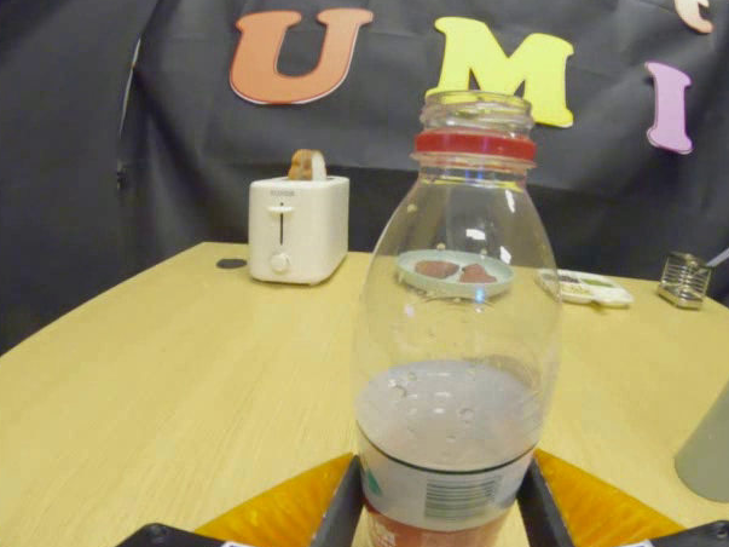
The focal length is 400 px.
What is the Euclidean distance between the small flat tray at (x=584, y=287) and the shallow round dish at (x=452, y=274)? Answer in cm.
60.1cm
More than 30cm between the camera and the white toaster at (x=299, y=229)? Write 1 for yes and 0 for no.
1
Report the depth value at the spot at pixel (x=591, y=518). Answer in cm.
7.7cm
